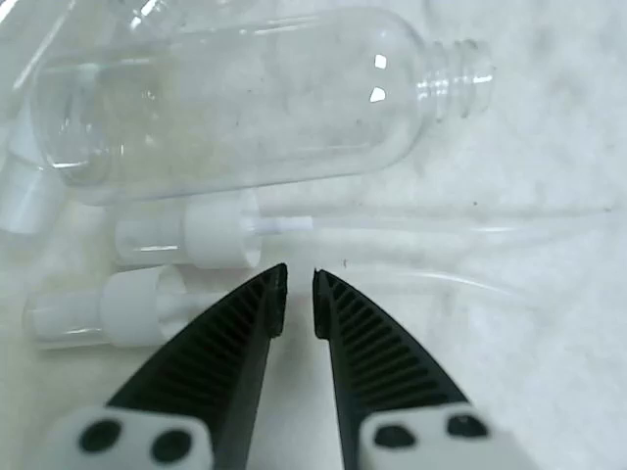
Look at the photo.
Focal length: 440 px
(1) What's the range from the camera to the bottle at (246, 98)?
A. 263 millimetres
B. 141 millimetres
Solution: B.
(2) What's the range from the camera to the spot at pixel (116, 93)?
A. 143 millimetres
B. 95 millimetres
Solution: A.
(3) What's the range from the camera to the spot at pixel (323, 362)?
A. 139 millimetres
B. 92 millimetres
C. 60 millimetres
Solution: A.
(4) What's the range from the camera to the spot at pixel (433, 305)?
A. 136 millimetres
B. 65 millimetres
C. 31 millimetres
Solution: A.
